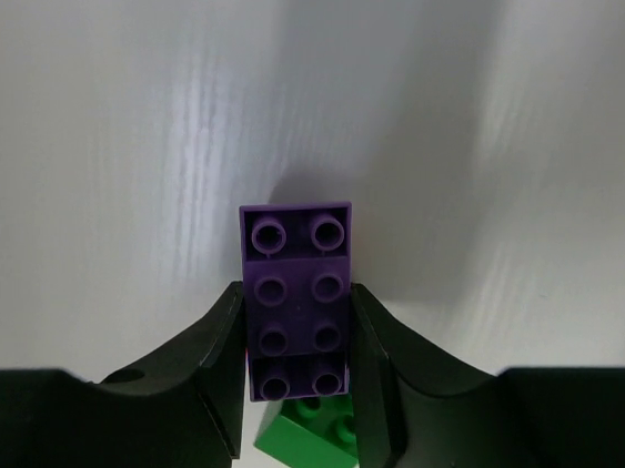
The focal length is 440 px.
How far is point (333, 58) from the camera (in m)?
0.124
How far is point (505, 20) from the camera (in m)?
0.113
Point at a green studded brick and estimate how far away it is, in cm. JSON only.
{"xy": [315, 440], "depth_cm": 14.0}
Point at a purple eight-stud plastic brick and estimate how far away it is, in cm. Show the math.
Location: (296, 280)
Opposite edges: (295, 205), (300, 397)
Span in the image = √((300 - 295)² + (397 - 205)²) = 192 px
Real span ≈ 5.7 cm
Depth = focal length × real span / span in the image = 440 × 5.7 / 192 = 13.1 cm
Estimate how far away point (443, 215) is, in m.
0.136
